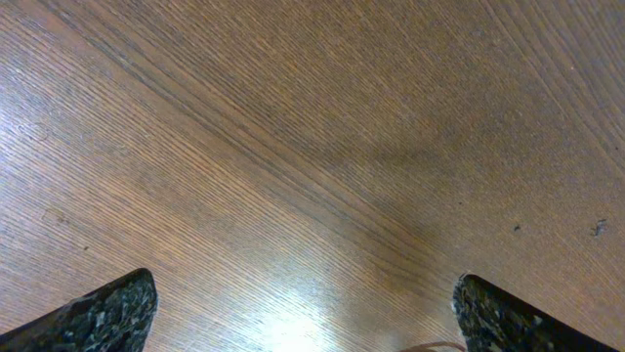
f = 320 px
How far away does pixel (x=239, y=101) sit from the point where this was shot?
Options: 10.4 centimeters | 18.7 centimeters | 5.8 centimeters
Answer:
18.7 centimeters
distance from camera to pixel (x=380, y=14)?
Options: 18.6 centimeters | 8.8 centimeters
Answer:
18.6 centimeters
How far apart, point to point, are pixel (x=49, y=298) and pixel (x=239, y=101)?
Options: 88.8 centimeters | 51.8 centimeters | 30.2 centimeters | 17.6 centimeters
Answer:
17.6 centimeters
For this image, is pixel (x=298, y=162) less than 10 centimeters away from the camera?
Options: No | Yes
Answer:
No
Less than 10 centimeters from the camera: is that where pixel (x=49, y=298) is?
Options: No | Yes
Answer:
No
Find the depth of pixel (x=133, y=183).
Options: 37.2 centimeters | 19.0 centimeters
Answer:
19.0 centimeters
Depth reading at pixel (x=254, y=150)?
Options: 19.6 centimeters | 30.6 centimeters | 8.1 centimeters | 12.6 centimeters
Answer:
19.6 centimeters
